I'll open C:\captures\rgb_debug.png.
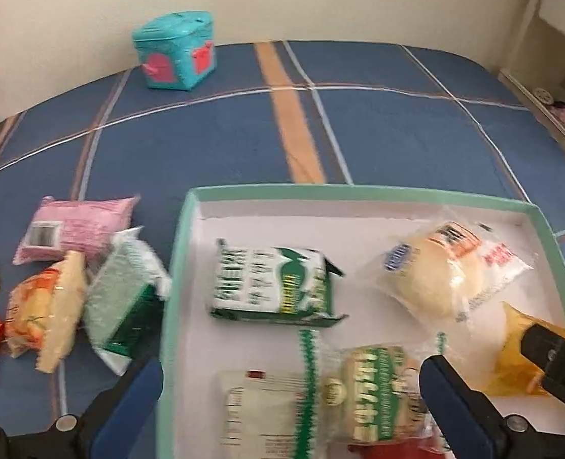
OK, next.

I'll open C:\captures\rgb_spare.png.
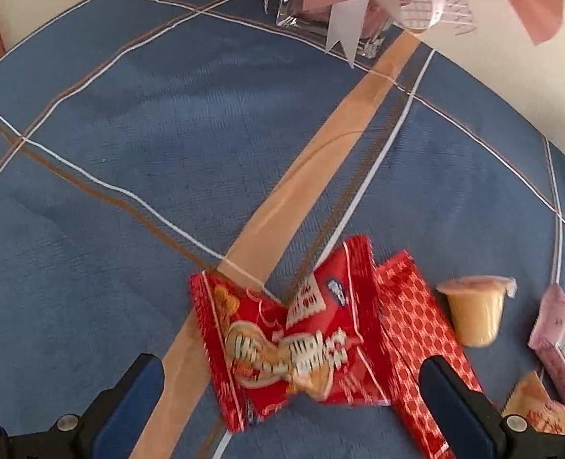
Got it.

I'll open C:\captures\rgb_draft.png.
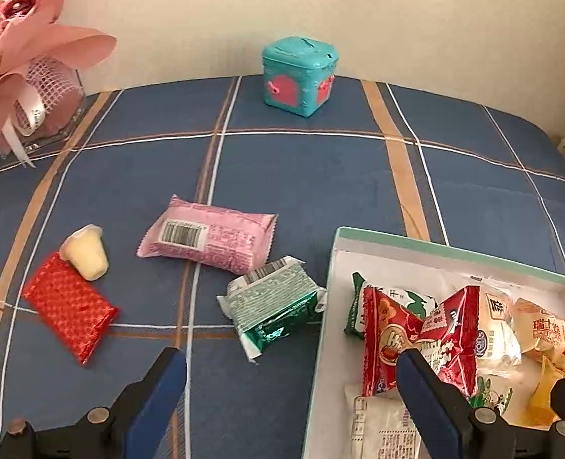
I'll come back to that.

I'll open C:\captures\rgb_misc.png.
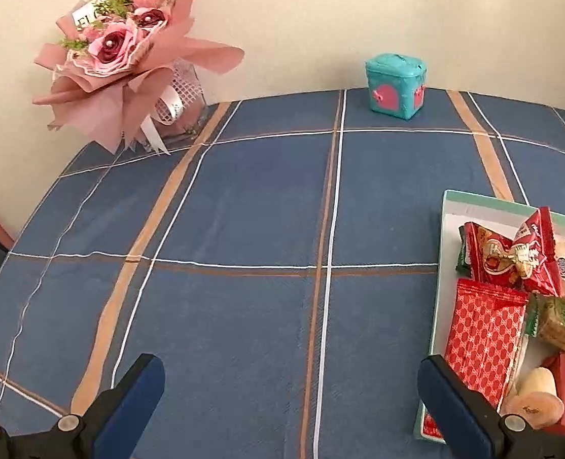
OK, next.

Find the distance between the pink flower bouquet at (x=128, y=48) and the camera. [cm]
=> It's about 31.0 centimetres away.
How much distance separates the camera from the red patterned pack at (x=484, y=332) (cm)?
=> It's roughly 17.8 centimetres from the lens.
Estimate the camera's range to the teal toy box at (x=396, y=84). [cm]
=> Somewhere near 39.3 centimetres.
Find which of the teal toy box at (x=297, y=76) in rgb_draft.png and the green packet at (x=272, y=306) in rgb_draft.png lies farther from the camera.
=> The teal toy box is farther.
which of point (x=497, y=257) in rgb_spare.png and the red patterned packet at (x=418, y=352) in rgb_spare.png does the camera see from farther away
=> My answer is point (x=497, y=257) in rgb_spare.png.
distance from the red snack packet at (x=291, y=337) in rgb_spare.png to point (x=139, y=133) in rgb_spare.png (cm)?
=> That's roughly 16.0 centimetres.
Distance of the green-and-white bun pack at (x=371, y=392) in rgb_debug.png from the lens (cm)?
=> Looks like 12.0 centimetres.
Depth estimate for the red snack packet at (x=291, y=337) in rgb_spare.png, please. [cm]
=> It's 10.4 centimetres away.
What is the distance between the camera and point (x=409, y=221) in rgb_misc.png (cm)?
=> The depth is 30.0 centimetres.
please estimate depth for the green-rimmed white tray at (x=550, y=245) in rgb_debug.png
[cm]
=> 19.3 centimetres, roughly.
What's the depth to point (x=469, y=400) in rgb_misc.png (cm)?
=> I'd say 6.9 centimetres.
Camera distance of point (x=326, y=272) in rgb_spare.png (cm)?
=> Roughly 11.3 centimetres from the viewpoint.
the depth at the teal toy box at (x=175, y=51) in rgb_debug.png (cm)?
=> It's 28.9 centimetres away.
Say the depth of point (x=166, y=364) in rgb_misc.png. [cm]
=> That's 25.0 centimetres.
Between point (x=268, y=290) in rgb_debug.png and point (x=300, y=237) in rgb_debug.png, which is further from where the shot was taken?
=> Point (x=300, y=237) in rgb_debug.png is deeper.
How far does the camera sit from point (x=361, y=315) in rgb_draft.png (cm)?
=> That's 21.0 centimetres.
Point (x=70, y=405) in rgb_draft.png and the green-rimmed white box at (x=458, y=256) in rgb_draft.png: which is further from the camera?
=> The green-rimmed white box at (x=458, y=256) in rgb_draft.png is further away.
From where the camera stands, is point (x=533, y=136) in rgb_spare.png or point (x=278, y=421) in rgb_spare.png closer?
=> The closer one is point (x=278, y=421) in rgb_spare.png.
